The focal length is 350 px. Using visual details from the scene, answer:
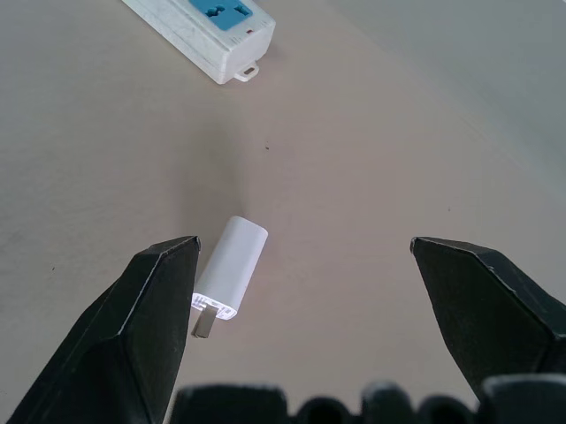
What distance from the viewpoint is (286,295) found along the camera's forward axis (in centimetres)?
20.6

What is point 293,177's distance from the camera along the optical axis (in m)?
0.244

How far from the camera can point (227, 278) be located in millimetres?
180

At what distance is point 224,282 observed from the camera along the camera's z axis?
0.583ft

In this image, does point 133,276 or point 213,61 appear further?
point 213,61

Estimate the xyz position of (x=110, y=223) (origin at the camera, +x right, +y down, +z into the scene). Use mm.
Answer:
(-92, 7, 190)

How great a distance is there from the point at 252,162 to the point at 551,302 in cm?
19.3

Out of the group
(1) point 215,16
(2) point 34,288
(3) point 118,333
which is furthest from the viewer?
(1) point 215,16

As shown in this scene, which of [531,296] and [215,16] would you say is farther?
[215,16]

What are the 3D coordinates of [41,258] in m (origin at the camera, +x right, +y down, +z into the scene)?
(-0.118, 0.023, 0.172)

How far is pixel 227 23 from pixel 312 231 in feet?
0.489

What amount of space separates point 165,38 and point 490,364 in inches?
10.54

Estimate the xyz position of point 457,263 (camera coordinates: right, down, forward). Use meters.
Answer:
(0.041, 0.012, 0.080)

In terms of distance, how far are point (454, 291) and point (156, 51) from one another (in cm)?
24.3

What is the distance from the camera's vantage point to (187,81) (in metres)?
0.243

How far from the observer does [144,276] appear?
69 millimetres

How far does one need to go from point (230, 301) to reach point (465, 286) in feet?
0.403

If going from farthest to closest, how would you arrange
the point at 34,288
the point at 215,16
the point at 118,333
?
the point at 215,16 > the point at 34,288 > the point at 118,333

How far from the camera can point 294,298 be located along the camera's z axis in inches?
8.14

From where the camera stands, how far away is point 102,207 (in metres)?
0.192

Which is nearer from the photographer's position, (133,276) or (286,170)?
(133,276)

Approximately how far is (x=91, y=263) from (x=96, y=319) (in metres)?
0.135

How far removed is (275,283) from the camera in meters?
0.207
